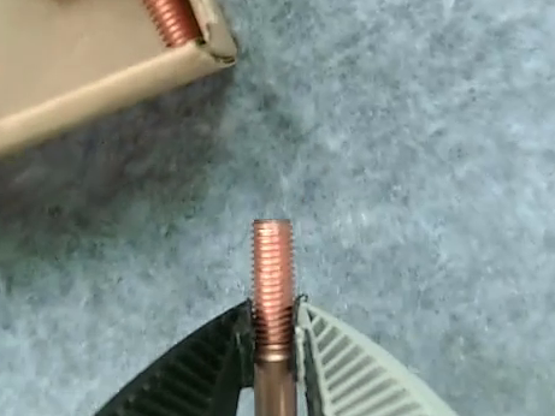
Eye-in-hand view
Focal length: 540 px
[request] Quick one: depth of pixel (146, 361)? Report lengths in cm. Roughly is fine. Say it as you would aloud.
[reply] Seventeen centimetres.
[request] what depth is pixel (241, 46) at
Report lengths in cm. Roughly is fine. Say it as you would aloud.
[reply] Fifteen centimetres.
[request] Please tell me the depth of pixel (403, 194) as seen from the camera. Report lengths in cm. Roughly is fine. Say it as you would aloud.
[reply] Fifteen centimetres.
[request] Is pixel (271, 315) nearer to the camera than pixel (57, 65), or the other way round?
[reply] Pixel (271, 315).
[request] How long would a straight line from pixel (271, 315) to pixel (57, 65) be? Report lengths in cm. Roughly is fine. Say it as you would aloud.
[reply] Nine centimetres.
